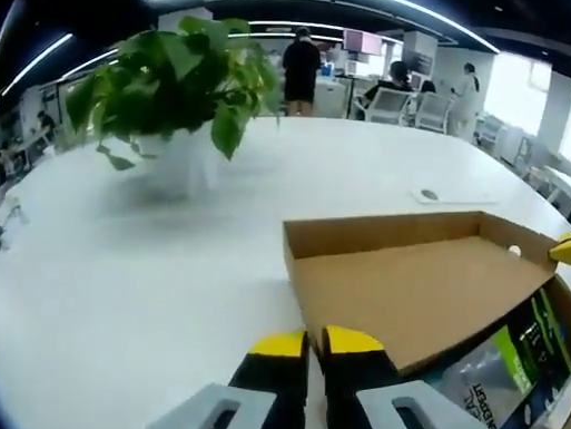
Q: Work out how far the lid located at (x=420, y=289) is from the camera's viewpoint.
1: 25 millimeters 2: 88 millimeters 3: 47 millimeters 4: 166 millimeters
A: 4
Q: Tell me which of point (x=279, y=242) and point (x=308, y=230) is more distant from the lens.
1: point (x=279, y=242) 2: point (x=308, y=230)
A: 1
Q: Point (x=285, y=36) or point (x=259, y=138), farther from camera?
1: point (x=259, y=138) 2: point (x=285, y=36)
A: 2
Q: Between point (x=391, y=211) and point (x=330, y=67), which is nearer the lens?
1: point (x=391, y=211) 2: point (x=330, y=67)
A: 1
